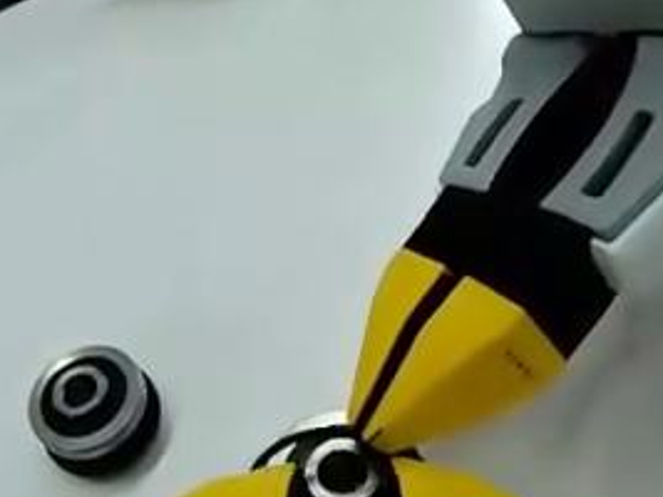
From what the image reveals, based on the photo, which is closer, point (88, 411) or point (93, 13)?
point (88, 411)

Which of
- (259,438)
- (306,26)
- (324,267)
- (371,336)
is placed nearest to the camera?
(371,336)

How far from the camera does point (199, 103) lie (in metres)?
0.34

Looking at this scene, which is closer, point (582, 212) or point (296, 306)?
point (582, 212)

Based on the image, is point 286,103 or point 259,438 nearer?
point 259,438

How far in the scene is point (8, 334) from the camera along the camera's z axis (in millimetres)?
195

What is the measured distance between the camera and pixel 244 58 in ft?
1.32

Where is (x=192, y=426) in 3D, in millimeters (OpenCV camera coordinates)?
(-46, 58, 161)

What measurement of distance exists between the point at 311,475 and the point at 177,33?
48.1cm

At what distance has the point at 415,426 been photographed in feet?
0.37

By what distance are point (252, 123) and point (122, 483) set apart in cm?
22.7

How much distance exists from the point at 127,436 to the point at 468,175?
0.12 metres

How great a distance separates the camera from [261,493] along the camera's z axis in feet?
0.32

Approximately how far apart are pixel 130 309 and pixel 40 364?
45 mm

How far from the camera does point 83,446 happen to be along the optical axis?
0.14 metres

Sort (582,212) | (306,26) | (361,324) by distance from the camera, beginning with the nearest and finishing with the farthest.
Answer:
(582,212) → (361,324) → (306,26)

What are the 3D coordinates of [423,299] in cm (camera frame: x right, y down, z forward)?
(2.2, 1.2, 12.3)

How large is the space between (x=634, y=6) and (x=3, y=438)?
0.24 m

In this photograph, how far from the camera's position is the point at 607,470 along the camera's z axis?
5.24 inches

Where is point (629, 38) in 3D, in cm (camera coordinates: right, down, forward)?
(7.9, -5.6, 11.5)

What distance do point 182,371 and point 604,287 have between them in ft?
0.46

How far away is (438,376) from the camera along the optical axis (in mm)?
109

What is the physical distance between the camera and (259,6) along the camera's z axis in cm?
53.2
